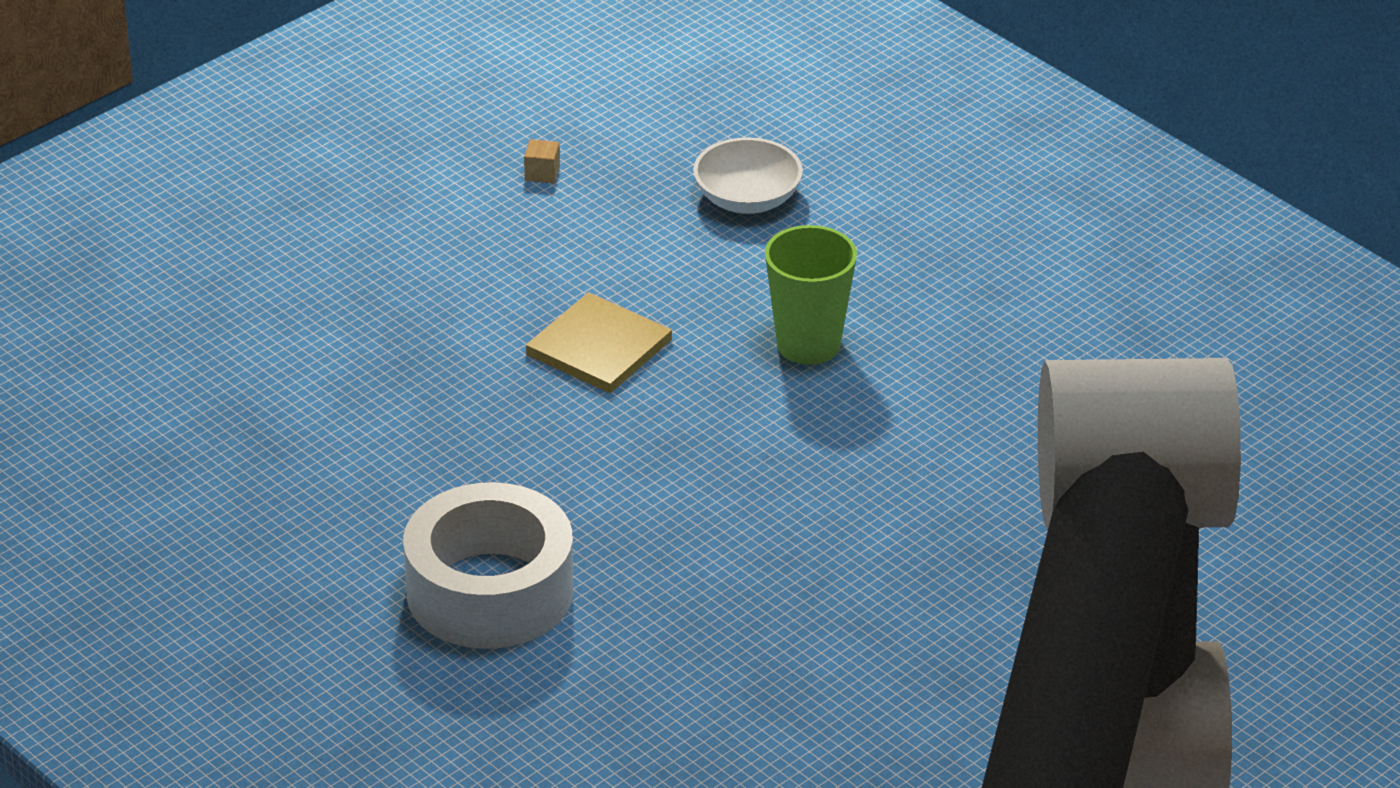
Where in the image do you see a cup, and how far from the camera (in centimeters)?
(810,290), 287.6 centimeters

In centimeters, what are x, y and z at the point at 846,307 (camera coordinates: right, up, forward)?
(10.4, 6.1, 291.2)

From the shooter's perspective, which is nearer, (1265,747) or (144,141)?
(1265,747)

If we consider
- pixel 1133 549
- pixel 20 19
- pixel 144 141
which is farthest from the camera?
pixel 20 19

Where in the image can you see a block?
(542, 161)

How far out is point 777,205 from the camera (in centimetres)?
305.3

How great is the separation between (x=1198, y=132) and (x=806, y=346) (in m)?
1.418

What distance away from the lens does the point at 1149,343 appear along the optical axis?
2.949 metres

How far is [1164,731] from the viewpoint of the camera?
2.390 meters

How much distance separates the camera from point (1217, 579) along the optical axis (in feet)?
9.036

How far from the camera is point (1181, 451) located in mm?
2343

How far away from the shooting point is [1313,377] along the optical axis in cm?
291.9

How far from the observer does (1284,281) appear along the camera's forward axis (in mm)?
3005

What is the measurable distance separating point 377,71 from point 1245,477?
0.794 m

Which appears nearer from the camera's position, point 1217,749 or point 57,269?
point 1217,749

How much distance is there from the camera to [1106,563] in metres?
2.300

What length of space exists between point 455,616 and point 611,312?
354 millimetres

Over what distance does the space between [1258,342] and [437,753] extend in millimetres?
708

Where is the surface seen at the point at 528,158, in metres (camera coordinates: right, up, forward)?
(-0.129, 0.177, 3.084)
